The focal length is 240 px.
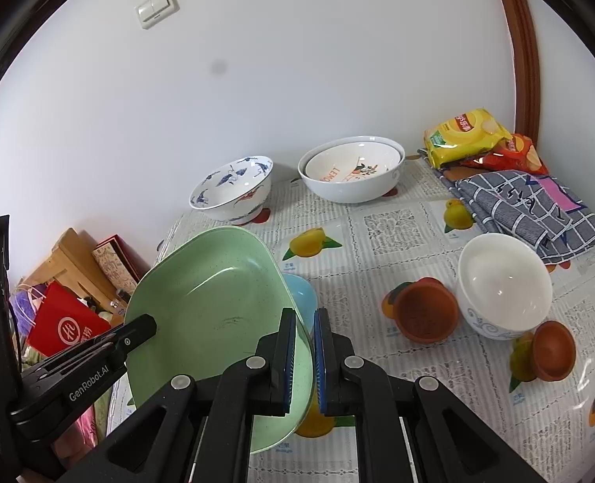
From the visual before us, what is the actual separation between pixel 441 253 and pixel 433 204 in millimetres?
101

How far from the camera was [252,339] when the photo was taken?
0.483 feet

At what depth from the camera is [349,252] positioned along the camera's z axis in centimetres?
34.0

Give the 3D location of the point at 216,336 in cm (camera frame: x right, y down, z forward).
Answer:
(-5.7, 6.6, 15.5)

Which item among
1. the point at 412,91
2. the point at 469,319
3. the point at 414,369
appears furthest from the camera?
the point at 412,91

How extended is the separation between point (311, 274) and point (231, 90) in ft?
1.350

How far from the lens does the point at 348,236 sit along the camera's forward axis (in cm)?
36.0

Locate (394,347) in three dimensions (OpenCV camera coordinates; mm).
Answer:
(103, 112, 226)

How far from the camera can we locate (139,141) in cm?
48.2

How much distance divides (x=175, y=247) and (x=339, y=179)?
37.8 cm

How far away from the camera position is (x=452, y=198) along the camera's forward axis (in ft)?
1.170

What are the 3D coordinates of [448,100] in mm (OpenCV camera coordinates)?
(345, -336, 412)

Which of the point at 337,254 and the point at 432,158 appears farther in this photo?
the point at 432,158

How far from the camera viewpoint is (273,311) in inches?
5.96

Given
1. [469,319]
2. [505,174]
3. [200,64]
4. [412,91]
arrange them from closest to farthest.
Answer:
[469,319]
[505,174]
[200,64]
[412,91]

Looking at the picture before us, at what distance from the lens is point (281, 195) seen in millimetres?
511

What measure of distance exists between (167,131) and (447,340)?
2.150 feet

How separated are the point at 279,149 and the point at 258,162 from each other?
0.061 m

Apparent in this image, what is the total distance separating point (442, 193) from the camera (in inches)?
14.74

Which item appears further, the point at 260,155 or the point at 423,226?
the point at 260,155

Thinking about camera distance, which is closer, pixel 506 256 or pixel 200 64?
pixel 506 256

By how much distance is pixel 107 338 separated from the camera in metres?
0.115

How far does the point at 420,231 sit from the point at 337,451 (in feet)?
1.013
